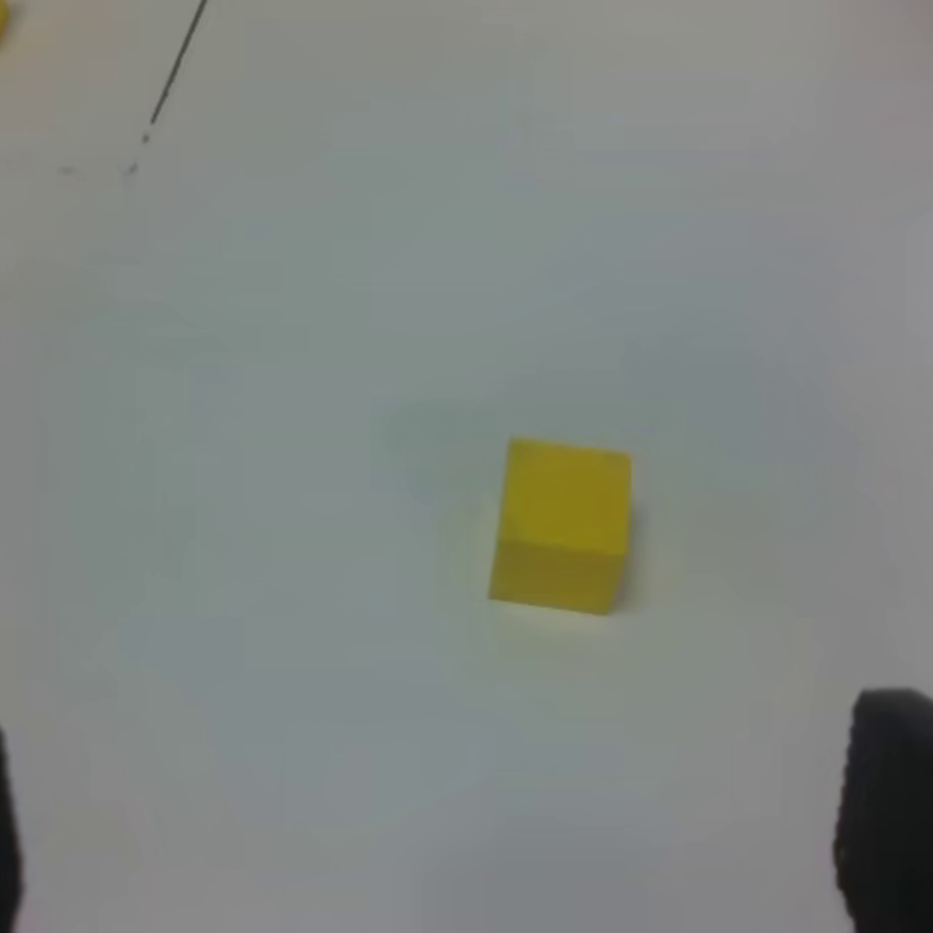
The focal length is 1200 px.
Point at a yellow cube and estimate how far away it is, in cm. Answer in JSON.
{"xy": [565, 523], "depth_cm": 38.0}
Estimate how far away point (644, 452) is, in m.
0.442
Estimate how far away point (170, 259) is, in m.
0.500
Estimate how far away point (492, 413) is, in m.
0.452
